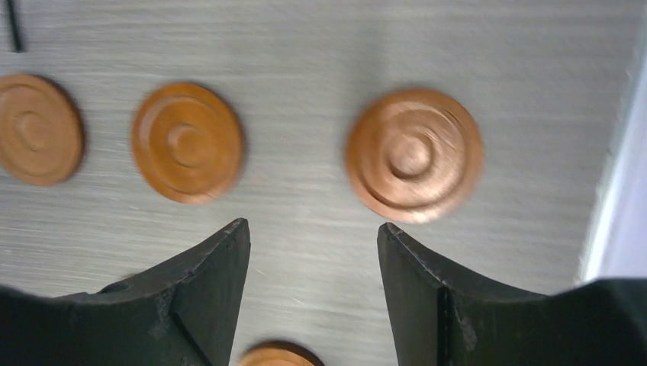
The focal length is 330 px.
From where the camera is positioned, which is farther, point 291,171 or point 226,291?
point 291,171

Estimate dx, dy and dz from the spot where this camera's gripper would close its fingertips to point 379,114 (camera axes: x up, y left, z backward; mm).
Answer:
(75, -50, -110)

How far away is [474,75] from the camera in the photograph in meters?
0.251

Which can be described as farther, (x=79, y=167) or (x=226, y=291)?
(x=79, y=167)

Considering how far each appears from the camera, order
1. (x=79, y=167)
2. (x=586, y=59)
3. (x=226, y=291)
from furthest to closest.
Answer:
(x=79, y=167) > (x=586, y=59) > (x=226, y=291)

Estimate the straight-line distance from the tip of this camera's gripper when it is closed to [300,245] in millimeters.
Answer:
165

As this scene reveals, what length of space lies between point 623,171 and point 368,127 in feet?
0.643

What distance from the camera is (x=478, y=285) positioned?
75mm

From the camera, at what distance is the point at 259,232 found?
31.3 centimetres

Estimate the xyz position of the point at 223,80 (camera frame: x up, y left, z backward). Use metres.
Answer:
(0.092, 0.083, -0.283)

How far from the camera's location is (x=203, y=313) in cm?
8.9

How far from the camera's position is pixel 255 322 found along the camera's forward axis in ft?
1.113

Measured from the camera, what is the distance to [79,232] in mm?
348

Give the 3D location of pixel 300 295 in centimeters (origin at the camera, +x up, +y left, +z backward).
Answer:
(-10.6, 1.9, -32.3)

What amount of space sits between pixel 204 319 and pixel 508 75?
0.865 feet

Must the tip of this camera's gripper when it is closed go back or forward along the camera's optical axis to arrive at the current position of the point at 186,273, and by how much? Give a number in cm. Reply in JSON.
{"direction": "back", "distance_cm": 6.4}

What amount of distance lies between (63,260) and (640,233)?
0.540 meters

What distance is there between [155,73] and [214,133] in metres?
0.078

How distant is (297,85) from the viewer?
10.80 inches

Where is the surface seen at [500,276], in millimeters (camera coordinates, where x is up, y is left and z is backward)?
(-78, -158, -285)

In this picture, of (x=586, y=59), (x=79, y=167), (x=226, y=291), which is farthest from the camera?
(x=79, y=167)

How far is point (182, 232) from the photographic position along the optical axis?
0.327m

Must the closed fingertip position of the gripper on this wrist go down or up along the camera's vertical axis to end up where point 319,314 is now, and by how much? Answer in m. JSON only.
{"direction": "down", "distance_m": 0.108}

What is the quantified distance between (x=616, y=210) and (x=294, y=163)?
259 millimetres

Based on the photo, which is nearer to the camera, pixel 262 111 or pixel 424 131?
pixel 424 131

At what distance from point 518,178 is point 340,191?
144mm

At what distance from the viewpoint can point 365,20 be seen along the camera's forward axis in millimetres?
254
